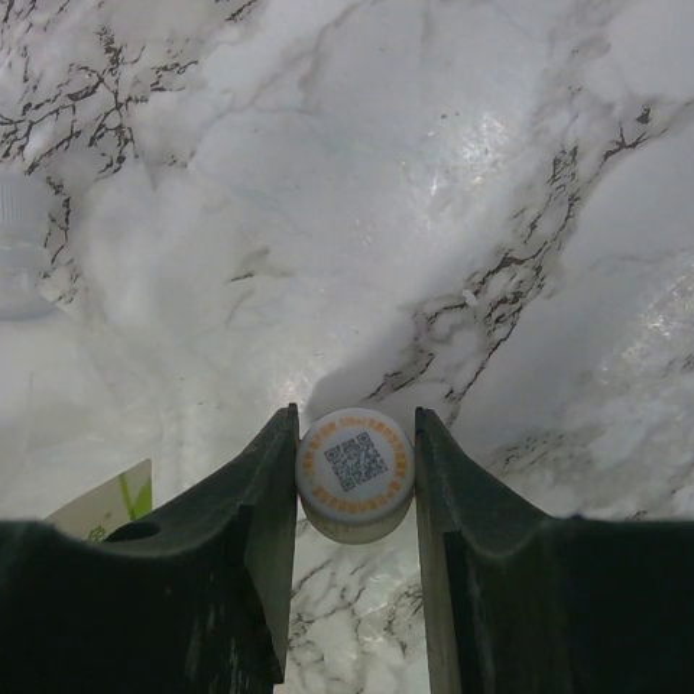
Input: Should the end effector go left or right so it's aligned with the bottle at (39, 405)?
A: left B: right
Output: A
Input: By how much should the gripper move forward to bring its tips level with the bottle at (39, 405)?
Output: 1.9 cm
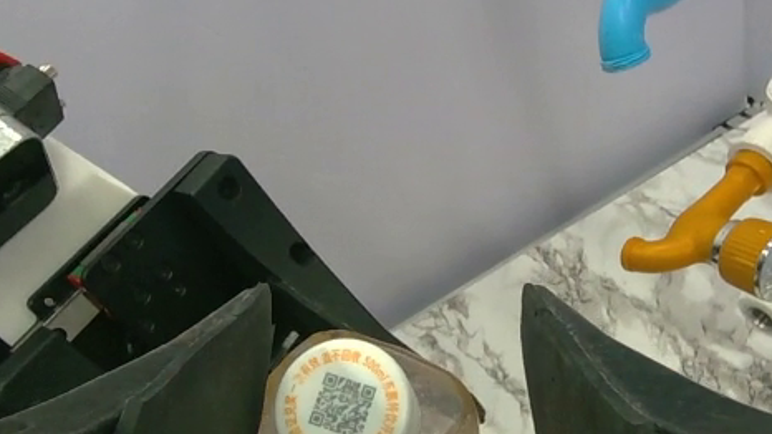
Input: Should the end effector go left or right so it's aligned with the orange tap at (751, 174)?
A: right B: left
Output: A
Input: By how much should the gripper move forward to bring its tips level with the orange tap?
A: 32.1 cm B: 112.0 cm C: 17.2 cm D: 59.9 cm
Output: C
